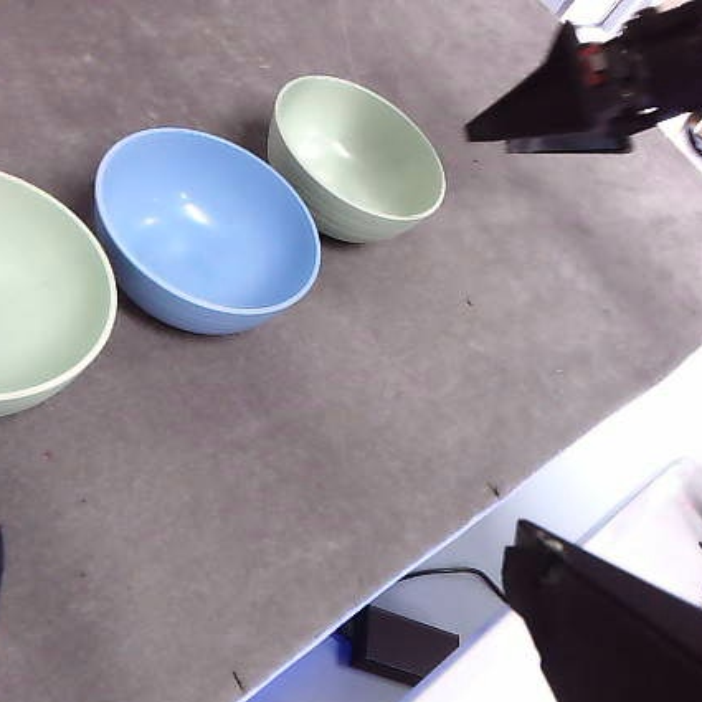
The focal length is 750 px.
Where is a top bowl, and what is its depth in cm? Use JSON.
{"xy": [365, 169], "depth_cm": 59.5}
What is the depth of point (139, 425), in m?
0.404
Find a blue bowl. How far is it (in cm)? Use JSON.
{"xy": [210, 240], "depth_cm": 48.3}
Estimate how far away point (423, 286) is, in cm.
57.0
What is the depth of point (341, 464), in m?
0.446
